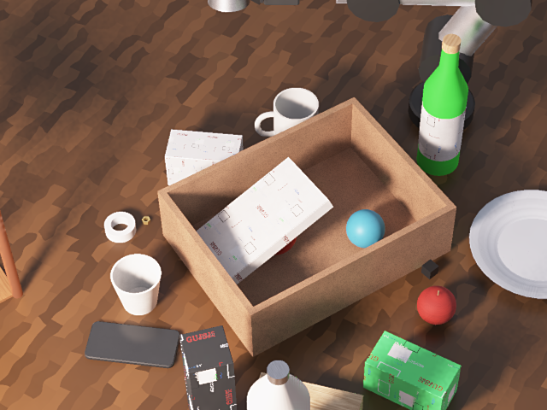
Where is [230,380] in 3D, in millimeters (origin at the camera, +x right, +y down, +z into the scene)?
(-64, 258, 1980)

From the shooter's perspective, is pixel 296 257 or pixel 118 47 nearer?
pixel 296 257

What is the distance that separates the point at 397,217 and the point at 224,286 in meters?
0.379

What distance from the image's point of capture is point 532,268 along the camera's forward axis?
2289 millimetres

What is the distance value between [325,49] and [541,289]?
68.7 centimetres

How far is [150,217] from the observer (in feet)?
7.804

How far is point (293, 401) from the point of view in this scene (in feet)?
6.024

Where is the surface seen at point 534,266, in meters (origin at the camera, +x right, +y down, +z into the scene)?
(0.445, 0.104, 2.293)

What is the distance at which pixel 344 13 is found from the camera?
270.3 cm

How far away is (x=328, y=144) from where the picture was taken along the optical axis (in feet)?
7.959

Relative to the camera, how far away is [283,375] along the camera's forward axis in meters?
1.805

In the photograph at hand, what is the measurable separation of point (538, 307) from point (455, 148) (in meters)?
0.328

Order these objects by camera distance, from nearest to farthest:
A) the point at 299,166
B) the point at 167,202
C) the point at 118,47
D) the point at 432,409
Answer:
the point at 432,409, the point at 167,202, the point at 299,166, the point at 118,47

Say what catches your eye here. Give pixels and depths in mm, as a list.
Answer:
- bottle (443, 113): 2301 mm
- book (263, 219): 2251 mm

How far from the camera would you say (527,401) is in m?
2.130

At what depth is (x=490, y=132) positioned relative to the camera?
98.13 inches

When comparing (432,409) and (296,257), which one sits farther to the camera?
(296,257)

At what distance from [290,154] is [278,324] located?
1.167ft
